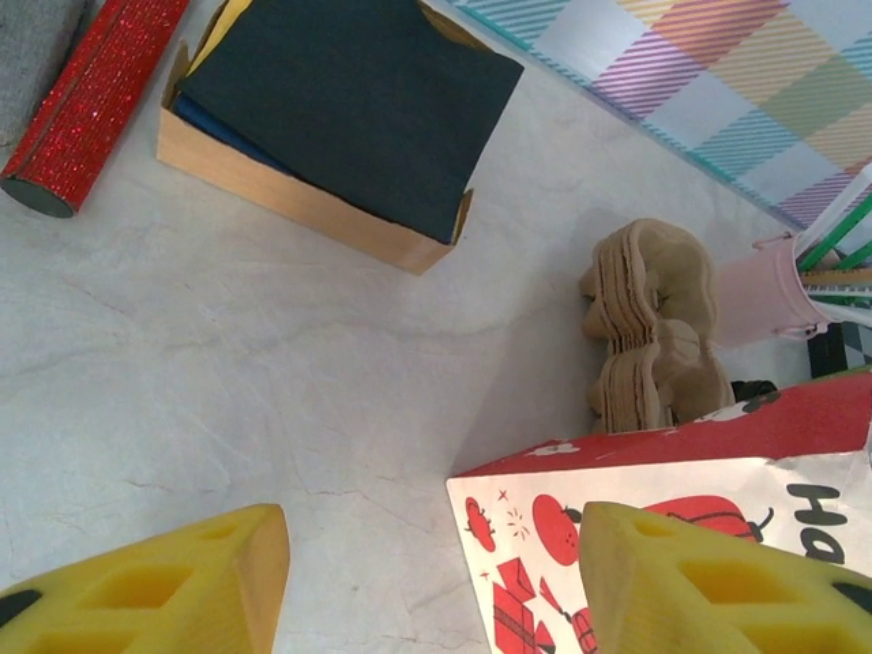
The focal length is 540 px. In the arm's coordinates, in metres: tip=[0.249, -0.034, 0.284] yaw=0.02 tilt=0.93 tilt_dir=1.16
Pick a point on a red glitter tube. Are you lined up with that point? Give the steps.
Red glitter tube: at (56, 164)
Going straight down, the gripper lands at: (210, 532)
Offset right in the picture ~ -0.111 m
Offset up in the picture ~ 0.191 m
Picture right, in the arm's axes = (cos(yaw), sin(yaw)) = (cos(0.02), sin(0.02)) = (1.000, 0.020)
Picture up, in the arm's axes = (-sin(yaw), cos(yaw)) = (-0.020, 1.000)
Move = offset right * picture right + offset up * picture up = -0.111 * (1.000, 0.020) + 0.191 * (-0.020, 1.000) = (-0.115, 0.189) m
Goal = tip + move = (0.249, -0.034) + (-0.115, 0.189) = (0.134, 0.155) m
Distance to move = sqrt((-0.115)**2 + 0.189**2) = 0.221 m
Lined up (within 0.02 m)? 0.221 >= 0.02, so no
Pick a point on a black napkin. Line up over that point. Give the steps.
Black napkin: at (379, 109)
Going straight down, the gripper lands at: (210, 532)
Offset right in the picture ~ 0.075 m
Offset up in the picture ~ 0.301 m
Picture right, in the arm's axes = (cos(yaw), sin(yaw)) = (cos(0.02), sin(0.02)) = (1.000, 0.020)
Picture up, in the arm's axes = (-sin(yaw), cos(yaw)) = (-0.020, 1.000)
Move = offset right * picture right + offset up * picture up = 0.075 * (1.000, 0.020) + 0.301 * (-0.020, 1.000) = (0.069, 0.302) m
Goal = tip + move = (0.249, -0.034) + (0.069, 0.302) = (0.318, 0.268) m
Distance to move = sqrt(0.069**2 + 0.302**2) = 0.310 m
Lined up before the move (within 0.02 m)? 0.310 >= 0.02, so no
